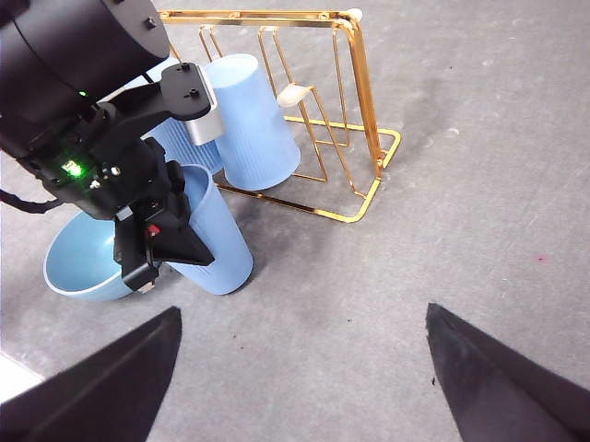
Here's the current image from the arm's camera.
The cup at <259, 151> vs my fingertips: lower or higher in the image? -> In the image, the cup at <259, 151> appears higher than the fingertips.
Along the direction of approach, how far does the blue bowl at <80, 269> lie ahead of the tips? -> 29.0 centimeters in the pointing direction.
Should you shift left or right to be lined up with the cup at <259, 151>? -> Looks like left.
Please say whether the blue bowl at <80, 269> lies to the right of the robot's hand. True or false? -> False.
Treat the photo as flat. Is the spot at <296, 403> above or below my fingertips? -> The spot at <296, 403> appears below the fingertips in the photo.
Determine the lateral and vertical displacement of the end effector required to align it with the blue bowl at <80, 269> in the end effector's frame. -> It's 23.5 centimeters left and 13.7 centimeters down in the gripper's frame.
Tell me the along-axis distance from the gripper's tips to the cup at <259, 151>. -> 28.0 centimeters in the pointing direction.
